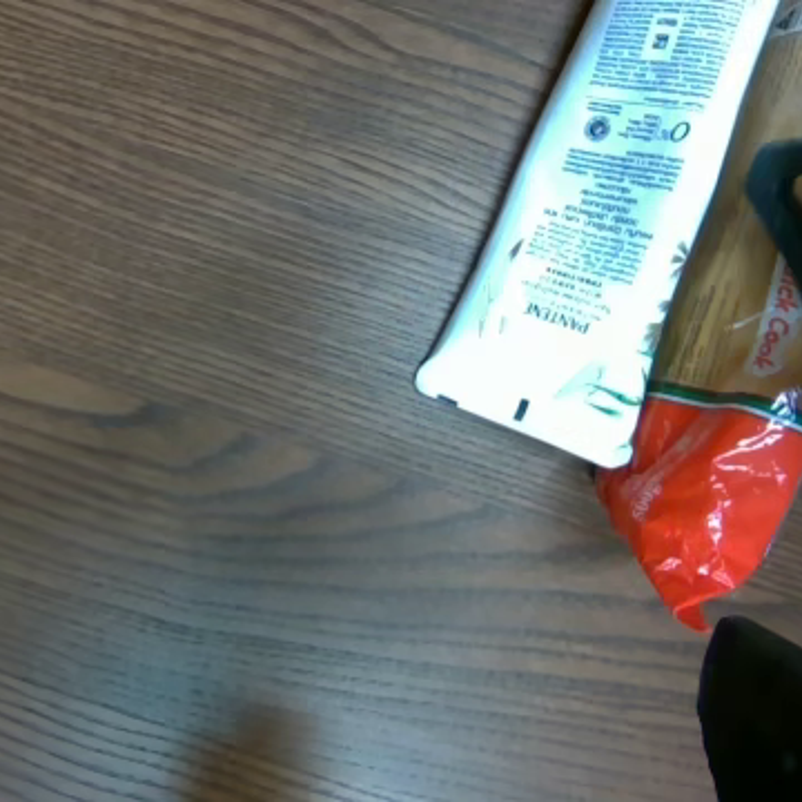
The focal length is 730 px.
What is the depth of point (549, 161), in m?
0.24
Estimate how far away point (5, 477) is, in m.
0.28
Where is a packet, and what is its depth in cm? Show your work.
Pixel: (542, 357)
Opposite edges: (516, 176), (696, 235)
Span in the image = √((696 − 516)² + (235 − 176)²) = 189 px
True span ≈ 6.1 cm
Distance from the camera = focal length × true span ÷ span in the image = 730 × 6.1 ÷ 189 = 23.6 cm
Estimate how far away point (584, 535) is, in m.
0.27
